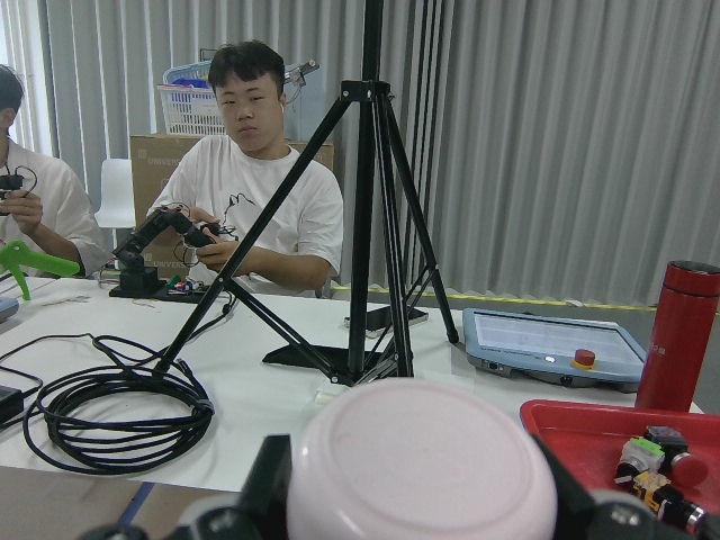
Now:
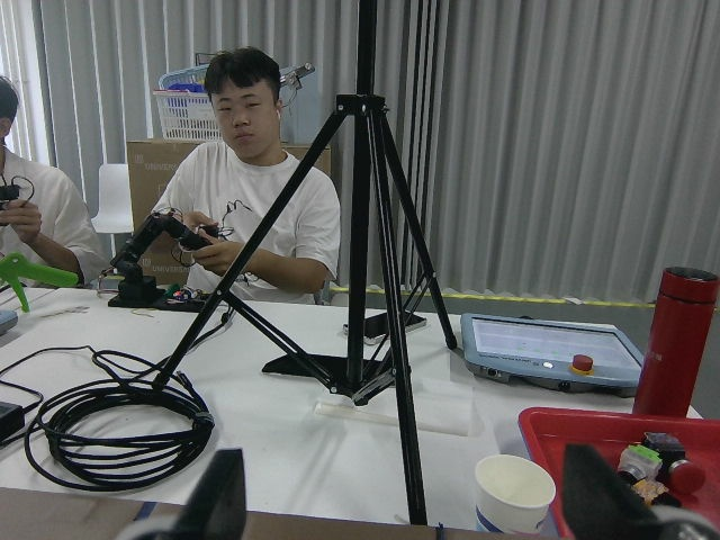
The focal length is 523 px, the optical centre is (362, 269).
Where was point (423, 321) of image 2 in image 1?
[425, 315]
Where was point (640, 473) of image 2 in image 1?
[642, 465]
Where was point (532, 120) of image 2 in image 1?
[536, 122]
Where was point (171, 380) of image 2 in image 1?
[172, 368]
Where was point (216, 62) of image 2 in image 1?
[220, 55]
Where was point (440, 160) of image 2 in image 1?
[443, 160]
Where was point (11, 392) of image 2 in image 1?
[10, 376]
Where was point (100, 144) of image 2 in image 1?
[103, 139]
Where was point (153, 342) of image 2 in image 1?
[154, 331]
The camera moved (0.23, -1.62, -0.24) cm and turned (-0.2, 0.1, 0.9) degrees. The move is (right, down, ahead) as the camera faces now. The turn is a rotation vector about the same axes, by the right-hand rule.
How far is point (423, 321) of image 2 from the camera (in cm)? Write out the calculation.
Match in image 1: (425, 315)
Lens distortion: small
With the camera's turn undone = (425, 315) rotated by (0.2, -0.1, -0.9) degrees = (425, 312)
Parallax in y = 312 − 321 = -9 px, too small to triangulate
Depth ≈ 102.6 cm
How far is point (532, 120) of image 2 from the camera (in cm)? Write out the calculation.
Match in image 1: (536, 122)
Lens distortion: small
With the camera's turn undone = (536, 122) rotated by (0.2, -0.1, -0.9) degrees = (533, 117)
Parallax in y = 117 − 120 = -3 px, too small to triangulate
Depth ≈ 315.8 cm
